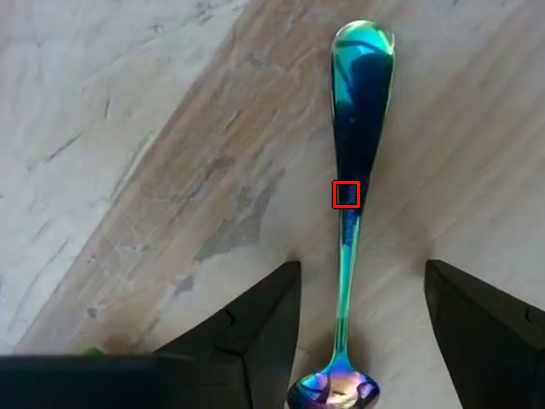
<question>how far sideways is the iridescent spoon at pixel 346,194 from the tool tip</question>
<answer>4 mm left</answer>
